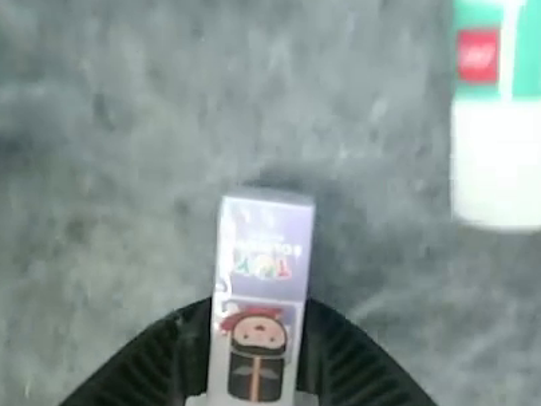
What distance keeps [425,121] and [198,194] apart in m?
0.045

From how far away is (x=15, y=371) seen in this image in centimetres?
13.1

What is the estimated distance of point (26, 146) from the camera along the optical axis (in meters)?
0.115

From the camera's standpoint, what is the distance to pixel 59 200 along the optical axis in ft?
0.389

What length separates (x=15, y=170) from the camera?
0.383ft

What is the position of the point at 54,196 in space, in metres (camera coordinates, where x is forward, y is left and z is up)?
(0.118, 0.042, 0.001)

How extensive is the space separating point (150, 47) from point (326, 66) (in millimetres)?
31

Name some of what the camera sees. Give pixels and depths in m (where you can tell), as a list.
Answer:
- small labelled bar [261,290]: 0.108 m
- green-and-white tube [516,62]

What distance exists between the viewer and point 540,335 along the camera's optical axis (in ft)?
0.411

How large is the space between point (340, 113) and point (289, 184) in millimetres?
17

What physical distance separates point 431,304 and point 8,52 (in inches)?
3.70

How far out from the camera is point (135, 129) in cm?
11.4

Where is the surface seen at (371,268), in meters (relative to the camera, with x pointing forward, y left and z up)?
(0.121, -0.021, -0.013)

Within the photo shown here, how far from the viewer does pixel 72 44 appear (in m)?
0.110

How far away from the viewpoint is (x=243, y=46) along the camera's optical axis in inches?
4.28
